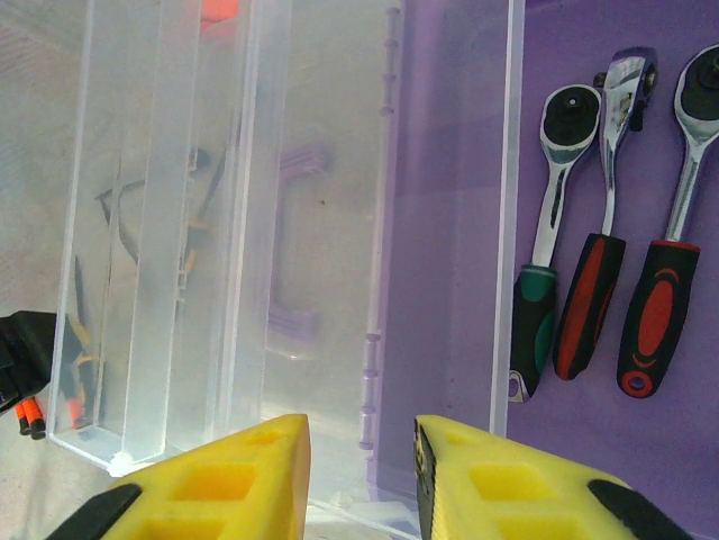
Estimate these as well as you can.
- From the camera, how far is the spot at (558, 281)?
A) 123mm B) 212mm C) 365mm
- B
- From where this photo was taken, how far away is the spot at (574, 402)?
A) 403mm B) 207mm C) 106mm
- B
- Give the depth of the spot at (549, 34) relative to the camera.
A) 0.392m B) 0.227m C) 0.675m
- B
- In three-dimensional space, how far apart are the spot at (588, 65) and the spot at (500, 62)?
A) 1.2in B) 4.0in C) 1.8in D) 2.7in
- C
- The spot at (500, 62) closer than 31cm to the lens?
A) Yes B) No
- A
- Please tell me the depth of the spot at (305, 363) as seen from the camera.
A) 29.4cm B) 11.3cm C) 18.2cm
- A
